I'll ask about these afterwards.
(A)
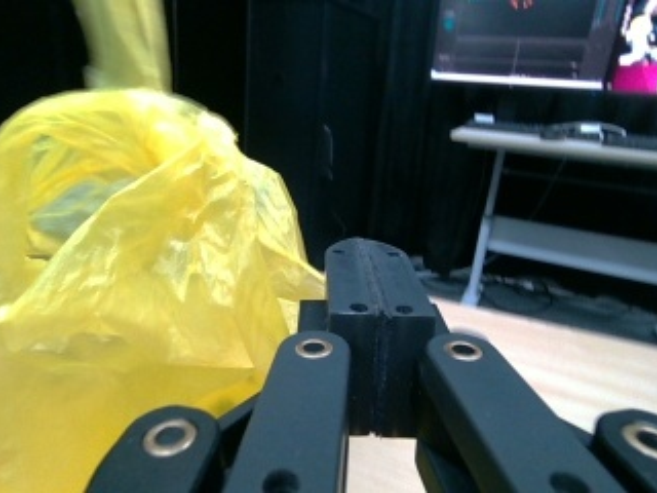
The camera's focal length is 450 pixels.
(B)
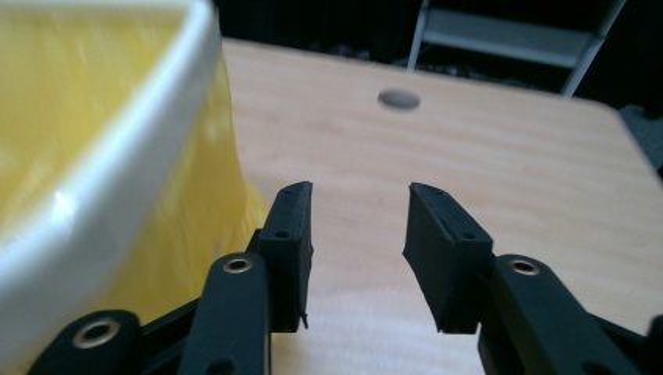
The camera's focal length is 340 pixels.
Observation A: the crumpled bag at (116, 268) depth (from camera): 128 mm
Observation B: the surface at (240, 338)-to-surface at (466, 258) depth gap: 22 mm
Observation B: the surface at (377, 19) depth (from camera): 1821 mm
